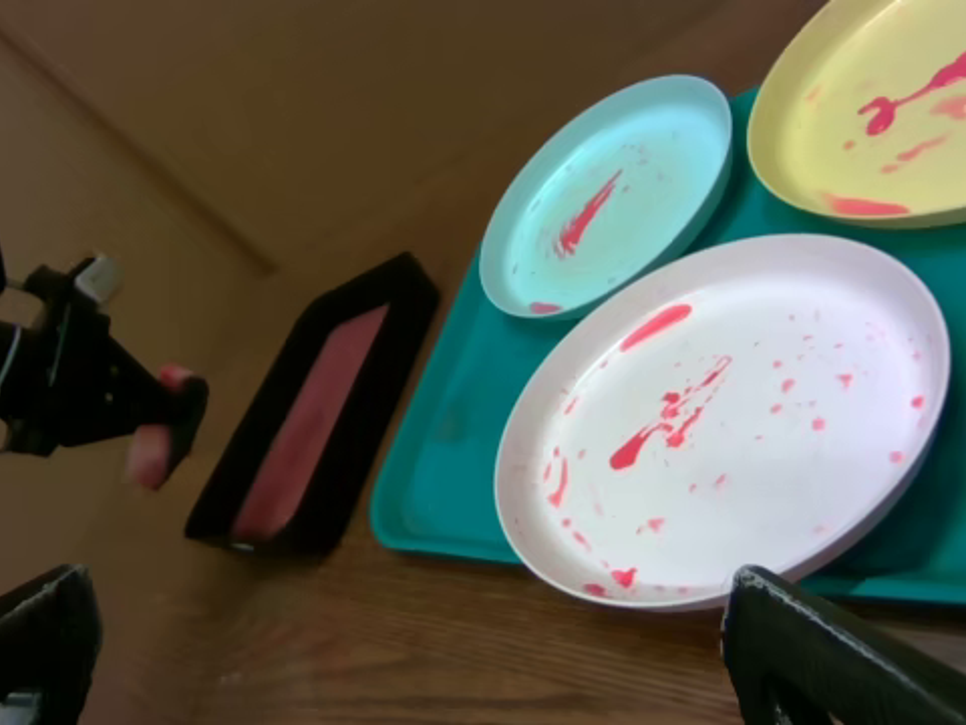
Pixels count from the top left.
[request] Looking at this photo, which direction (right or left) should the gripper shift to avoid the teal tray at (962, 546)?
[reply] Left
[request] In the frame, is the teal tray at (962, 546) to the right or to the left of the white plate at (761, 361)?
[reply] Right
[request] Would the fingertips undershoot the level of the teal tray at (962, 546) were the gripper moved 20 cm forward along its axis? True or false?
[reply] False
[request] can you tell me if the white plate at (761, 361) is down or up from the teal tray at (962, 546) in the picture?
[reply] Up
